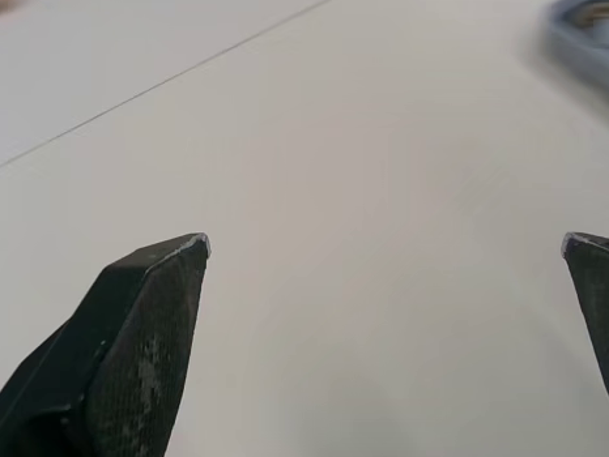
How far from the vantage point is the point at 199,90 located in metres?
0.304

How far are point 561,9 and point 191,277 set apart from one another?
0.257 meters

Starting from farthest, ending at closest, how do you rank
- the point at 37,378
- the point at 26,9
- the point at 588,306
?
the point at 26,9, the point at 588,306, the point at 37,378

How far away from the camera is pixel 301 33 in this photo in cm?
31.7

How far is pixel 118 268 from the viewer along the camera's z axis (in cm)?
7.8

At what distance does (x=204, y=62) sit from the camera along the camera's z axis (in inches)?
12.53

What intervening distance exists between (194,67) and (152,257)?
26.0 centimetres

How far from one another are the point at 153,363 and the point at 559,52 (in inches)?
10.30

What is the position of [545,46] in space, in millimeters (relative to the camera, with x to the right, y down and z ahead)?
(134, -101, 272)

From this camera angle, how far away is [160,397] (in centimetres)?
7.7

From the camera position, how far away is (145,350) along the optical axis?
7.2 centimetres

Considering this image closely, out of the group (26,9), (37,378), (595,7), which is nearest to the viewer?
(37,378)

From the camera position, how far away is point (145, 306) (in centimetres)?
7.3

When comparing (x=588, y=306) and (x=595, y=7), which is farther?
(x=595, y=7)

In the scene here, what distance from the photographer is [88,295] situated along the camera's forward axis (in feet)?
0.237

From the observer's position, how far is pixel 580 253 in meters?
0.093

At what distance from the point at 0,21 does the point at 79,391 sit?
0.411 m

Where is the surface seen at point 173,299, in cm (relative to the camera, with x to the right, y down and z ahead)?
(-2.1, 1.1, 8.4)

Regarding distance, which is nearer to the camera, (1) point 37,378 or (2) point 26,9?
(1) point 37,378

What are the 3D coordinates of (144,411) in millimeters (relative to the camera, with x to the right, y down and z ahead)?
(-21, 25, 72)

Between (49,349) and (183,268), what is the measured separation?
0.028 m
